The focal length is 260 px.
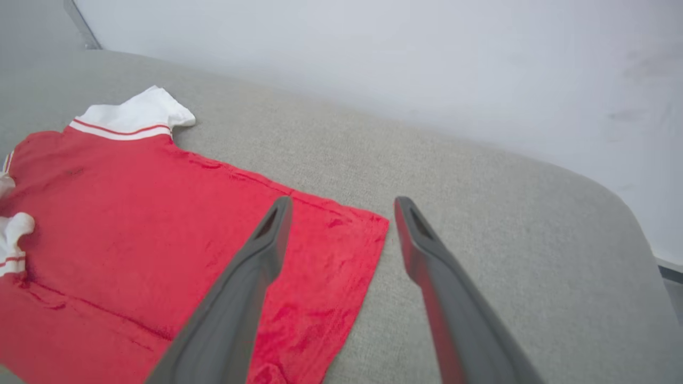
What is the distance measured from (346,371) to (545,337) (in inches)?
6.68

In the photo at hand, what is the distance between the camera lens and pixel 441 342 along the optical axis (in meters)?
0.064

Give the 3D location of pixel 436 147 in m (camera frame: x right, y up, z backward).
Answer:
(0.136, 0.059, -0.370)

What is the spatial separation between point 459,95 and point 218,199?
0.482 meters

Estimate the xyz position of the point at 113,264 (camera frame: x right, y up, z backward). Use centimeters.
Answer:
(-20.4, -6.8, -22.7)

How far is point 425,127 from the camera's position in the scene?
23.39 inches

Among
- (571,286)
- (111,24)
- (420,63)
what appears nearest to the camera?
(571,286)

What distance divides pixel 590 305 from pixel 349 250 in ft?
0.758

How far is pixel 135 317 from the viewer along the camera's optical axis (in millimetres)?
203

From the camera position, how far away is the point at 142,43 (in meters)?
0.780

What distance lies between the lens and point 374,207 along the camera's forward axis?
11.23 inches

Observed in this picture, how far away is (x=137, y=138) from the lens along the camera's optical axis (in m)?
0.331

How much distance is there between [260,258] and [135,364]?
19.1 centimetres

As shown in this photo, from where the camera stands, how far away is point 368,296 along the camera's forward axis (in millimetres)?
225

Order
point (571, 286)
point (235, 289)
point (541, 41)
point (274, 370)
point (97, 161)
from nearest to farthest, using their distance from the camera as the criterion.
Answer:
point (235, 289), point (274, 370), point (571, 286), point (97, 161), point (541, 41)

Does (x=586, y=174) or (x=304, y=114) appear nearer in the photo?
(x=304, y=114)

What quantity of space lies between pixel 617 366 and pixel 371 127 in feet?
1.182

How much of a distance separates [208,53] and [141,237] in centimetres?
64.2

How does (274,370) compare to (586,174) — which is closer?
(274,370)

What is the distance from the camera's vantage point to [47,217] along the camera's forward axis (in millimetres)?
252

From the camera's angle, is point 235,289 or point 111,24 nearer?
point 235,289

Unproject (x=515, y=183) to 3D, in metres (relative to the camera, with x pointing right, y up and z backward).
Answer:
(0.224, 0.008, -0.331)

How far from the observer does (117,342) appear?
18.8 cm
